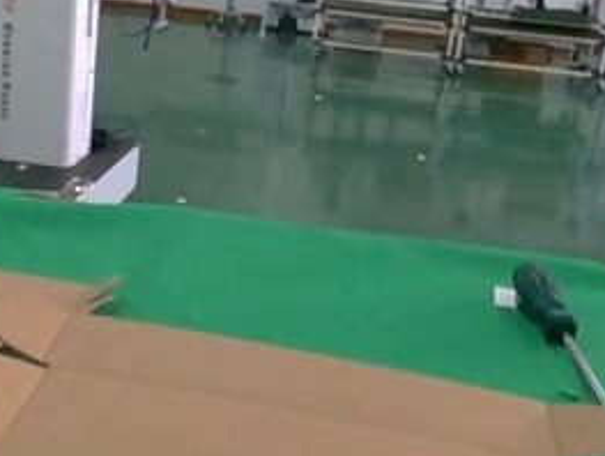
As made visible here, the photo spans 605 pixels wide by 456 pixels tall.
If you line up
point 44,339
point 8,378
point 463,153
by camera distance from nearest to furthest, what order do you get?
point 8,378, point 44,339, point 463,153

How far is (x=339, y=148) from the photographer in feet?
13.78

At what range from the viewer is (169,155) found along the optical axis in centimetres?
377.0

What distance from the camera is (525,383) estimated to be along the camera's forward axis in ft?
1.96

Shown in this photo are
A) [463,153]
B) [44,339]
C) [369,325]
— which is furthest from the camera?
[463,153]

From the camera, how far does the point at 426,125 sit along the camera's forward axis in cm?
475.7

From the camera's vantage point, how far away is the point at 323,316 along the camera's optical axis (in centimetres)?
65.1

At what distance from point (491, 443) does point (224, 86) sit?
187.55 inches

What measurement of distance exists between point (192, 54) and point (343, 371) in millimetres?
5541

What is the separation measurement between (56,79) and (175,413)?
2221 millimetres

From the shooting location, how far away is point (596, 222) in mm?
3662

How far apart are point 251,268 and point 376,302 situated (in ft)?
0.33

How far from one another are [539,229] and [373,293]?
2.94 metres

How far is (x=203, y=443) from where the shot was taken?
1.257ft

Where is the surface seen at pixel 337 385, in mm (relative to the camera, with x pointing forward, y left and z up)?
(441, -15, -75)

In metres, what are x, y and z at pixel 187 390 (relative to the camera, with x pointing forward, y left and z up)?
(0.417, 0.054, -0.075)

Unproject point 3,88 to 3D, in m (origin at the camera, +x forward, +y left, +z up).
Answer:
(2.472, 0.849, 0.395)

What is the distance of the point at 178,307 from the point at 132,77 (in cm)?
452.4

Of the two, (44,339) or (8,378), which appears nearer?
(8,378)

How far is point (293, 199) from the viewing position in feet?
11.38

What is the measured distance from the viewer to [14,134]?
2517 mm

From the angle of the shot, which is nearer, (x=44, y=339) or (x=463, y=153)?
(x=44, y=339)

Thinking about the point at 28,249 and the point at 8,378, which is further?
the point at 28,249
